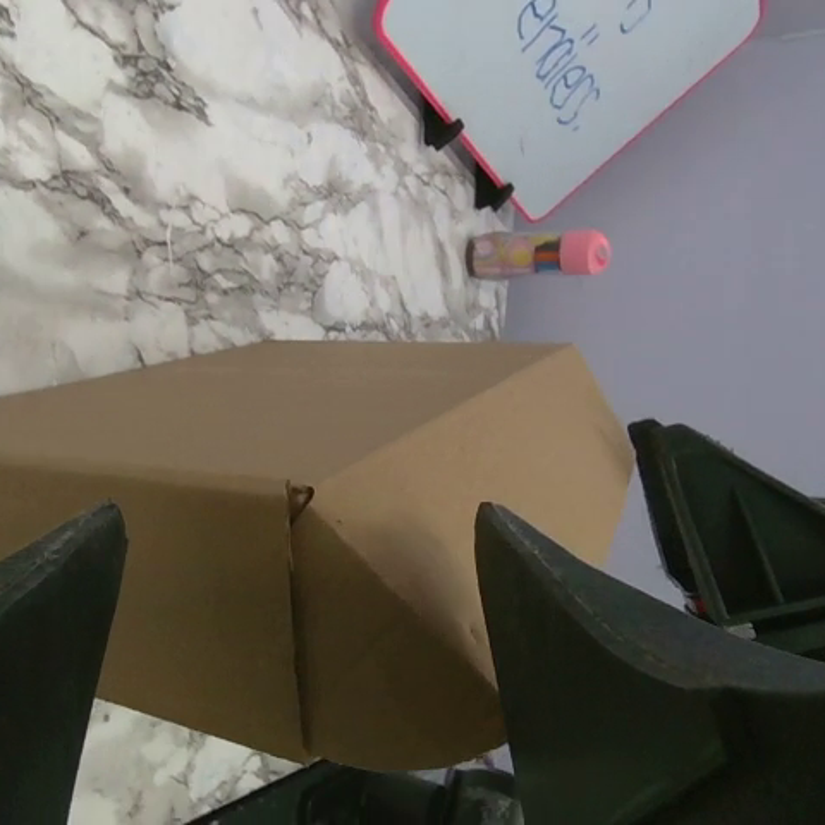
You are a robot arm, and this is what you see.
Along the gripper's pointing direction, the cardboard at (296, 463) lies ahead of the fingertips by 0.015 m.
